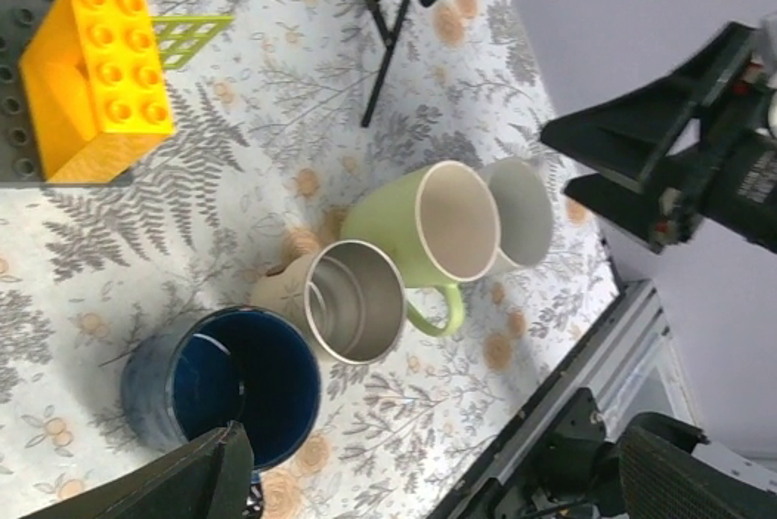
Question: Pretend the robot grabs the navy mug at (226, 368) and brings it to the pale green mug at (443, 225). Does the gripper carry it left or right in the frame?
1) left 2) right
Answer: 2)

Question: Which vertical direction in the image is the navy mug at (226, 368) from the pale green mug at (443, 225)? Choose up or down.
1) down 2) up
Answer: 1)

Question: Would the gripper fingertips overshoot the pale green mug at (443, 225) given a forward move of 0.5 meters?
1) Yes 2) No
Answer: 1)

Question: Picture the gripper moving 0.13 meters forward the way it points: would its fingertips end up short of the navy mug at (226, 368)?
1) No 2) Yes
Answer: 2)

